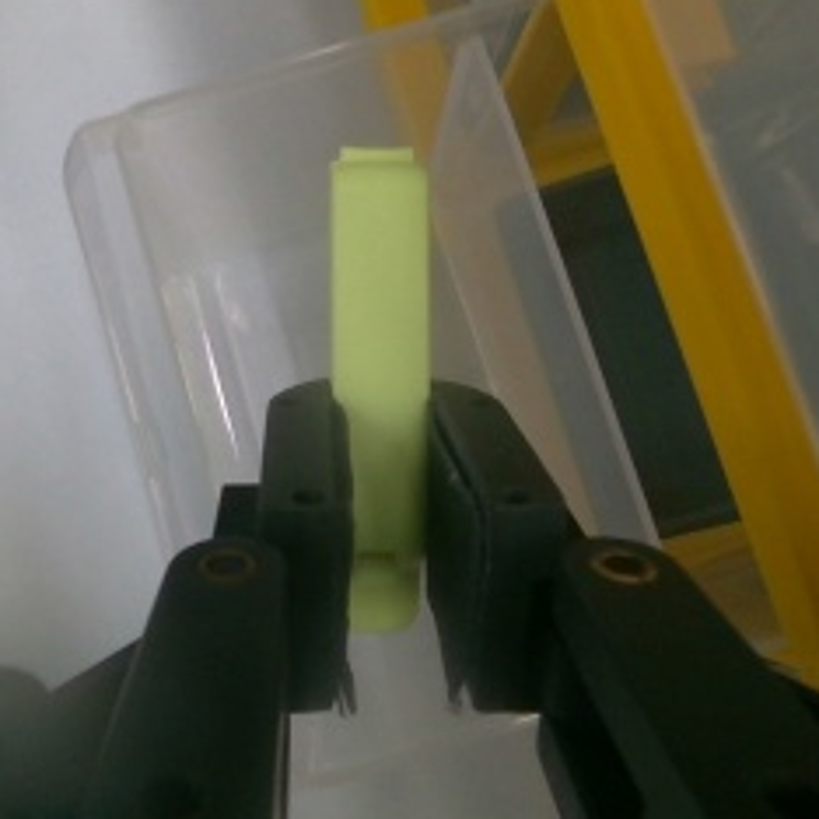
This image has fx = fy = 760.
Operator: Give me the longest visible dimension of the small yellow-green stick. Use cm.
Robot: Estimated 5.7 cm.
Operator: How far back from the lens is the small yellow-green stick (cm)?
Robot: 8.5 cm, roughly.
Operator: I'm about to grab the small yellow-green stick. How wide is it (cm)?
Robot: Best guess: 1.1 cm.
